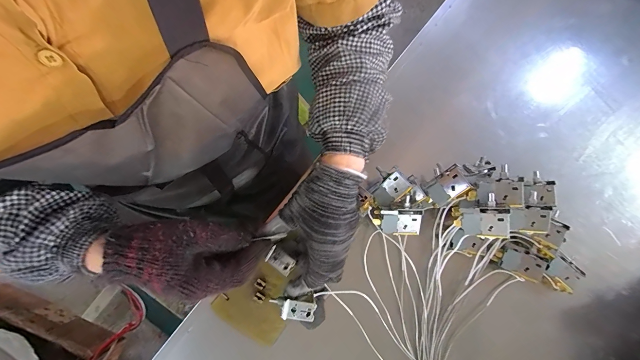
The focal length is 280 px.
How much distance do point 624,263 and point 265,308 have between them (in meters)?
0.560

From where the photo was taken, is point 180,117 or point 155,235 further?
point 155,235

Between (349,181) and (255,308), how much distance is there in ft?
0.753

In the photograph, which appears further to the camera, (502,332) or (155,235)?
(502,332)

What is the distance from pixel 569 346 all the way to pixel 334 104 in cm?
53.7

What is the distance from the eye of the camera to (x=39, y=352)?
1.564 feet

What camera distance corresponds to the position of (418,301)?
1.312 feet

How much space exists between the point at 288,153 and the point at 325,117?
0.221 m

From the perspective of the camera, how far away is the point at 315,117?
31.3cm

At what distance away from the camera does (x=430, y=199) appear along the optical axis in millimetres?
390

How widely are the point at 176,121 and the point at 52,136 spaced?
76 mm

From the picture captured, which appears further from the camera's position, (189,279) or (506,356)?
(506,356)

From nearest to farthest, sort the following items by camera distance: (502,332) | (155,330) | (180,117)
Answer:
1. (180,117)
2. (502,332)
3. (155,330)

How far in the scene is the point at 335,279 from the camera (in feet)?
1.041

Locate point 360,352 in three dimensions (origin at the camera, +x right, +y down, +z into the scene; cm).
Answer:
(6.3, 26.7, 43.8)

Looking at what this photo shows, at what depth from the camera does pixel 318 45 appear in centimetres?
32.1

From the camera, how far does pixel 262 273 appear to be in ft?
1.288

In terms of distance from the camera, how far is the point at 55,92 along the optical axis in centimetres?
18.1

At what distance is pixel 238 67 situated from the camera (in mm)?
225

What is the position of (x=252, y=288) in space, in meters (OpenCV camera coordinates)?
(-0.094, 0.151, 0.394)

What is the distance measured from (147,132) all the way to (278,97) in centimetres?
27.9

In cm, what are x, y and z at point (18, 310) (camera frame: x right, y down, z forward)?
(-52.6, 22.8, 49.4)

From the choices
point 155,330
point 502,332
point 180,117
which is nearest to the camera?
point 180,117
